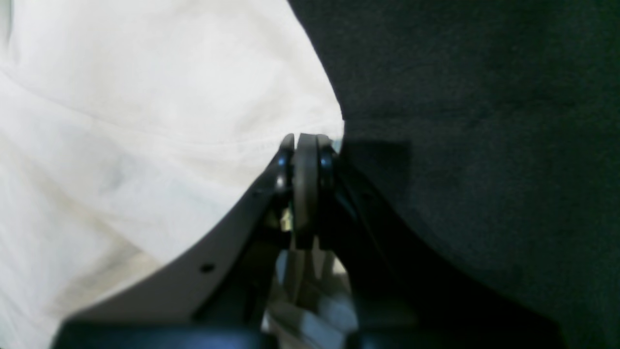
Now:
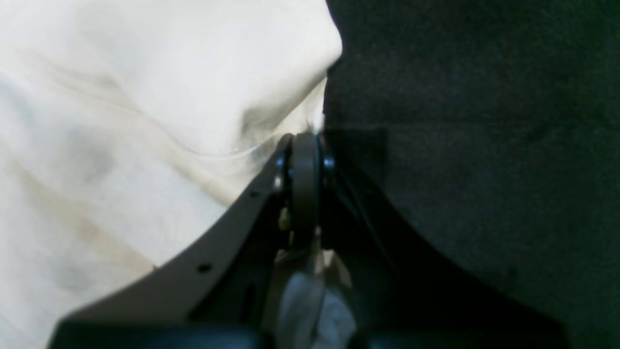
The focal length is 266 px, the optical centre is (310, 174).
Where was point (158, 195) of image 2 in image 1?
[160, 195]
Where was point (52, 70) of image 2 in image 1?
[71, 97]
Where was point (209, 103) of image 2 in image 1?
[196, 115]
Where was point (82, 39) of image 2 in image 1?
[93, 71]
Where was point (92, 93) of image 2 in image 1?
[103, 114]
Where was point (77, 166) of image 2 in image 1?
[94, 175]
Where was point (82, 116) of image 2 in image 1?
[96, 134]
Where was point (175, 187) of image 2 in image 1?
[173, 188]
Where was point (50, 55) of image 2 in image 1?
[69, 86]
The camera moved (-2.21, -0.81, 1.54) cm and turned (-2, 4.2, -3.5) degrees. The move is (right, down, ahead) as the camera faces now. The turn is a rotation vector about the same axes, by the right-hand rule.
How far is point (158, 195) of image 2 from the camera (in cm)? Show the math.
Match in image 1: (160, 195)
Lens distortion: small
Without the rotation = (160, 195) rotated by (2, -4.2, 3.5) degrees = (133, 176)
Parallax in x = 133 - 158 = -25 px
Pixels from centre = 133 - 310 = -177 px
Depth = (focal length * move right - pixels from centre * move ahead) / parallax = (266 * (-2.21) - (-177) * 1.54) / (-25) = (-587.86 - (-272.58)) / (-25) = -315.28 / (-25) = 12.6 cm
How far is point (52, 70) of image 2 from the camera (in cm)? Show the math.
Match in image 1: (71, 97)
Lens distortion: small
Without the rotation = (71, 97) rotated by (2, -4.2, 3.5) degrees = (36, 64)
Parallax in x = 36 - 52 = -16 px
Pixels from centre = 36 - 310 = -274 px
Depth = (focal length * move right - pixels from centre * move ahead) / parallax = (266 * (-2.21) - (-274) * 1.54) / (-16) = (-587.86 - (-421.96)) / (-16) = -165.9 / (-16) = 10.4 cm
